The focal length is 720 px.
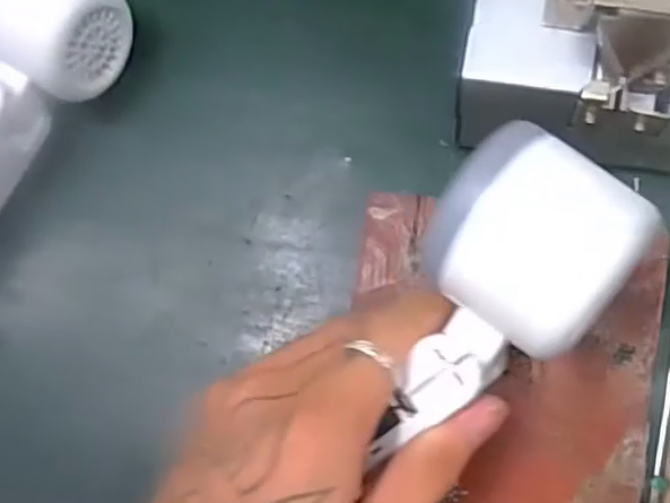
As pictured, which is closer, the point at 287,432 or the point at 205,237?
the point at 287,432

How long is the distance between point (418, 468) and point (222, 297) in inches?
6.77

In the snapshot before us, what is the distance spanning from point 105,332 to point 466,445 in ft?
0.716

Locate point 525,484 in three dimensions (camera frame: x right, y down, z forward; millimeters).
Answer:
(80, 98, 283)

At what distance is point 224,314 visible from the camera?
36.1 centimetres

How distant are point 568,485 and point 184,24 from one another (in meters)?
0.288

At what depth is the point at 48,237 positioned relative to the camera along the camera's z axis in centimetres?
38.3

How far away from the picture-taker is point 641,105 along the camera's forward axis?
0.903 feet

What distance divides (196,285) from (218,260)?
0.017m

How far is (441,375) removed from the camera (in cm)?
22.2

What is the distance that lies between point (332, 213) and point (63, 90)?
0.136 m

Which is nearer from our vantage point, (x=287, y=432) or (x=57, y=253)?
(x=287, y=432)

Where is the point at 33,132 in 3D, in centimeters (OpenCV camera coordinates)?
(-14.5, -5.4, 37.5)

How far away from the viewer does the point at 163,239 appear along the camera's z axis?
14.70 inches

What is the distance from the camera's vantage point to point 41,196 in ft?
1.257

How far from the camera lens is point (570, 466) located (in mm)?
282

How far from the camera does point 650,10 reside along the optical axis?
25.2 cm

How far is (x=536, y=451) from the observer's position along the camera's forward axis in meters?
0.285

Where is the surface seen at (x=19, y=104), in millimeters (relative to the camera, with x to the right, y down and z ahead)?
(-145, -65, 361)

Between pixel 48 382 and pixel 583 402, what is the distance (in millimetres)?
264
